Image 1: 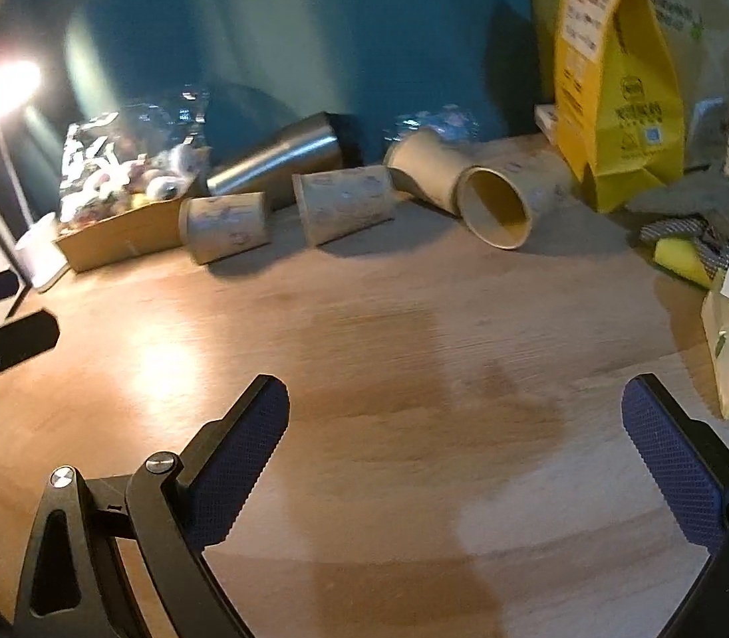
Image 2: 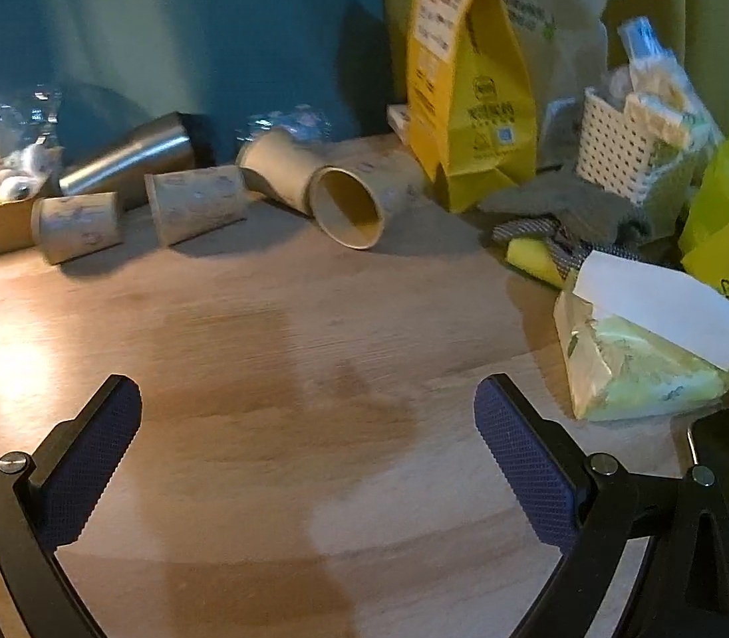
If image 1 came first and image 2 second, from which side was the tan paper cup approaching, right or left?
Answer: right
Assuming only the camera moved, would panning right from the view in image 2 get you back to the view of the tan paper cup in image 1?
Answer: no
